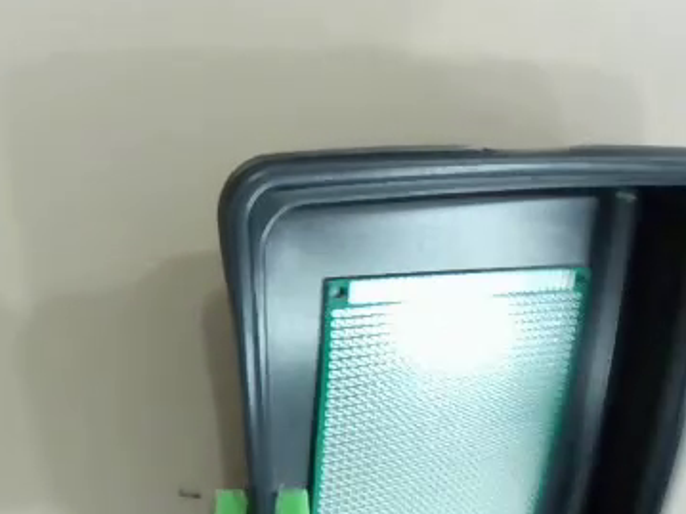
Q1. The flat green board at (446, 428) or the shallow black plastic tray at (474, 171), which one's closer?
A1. The shallow black plastic tray.

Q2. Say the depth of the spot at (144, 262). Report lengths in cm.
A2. 14.9 cm.

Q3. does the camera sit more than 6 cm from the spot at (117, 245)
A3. Yes.

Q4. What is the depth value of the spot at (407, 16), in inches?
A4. 6.5 in.

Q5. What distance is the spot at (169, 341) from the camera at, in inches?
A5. 6.1 in.

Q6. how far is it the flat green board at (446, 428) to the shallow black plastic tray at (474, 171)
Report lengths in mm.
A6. 72 mm.

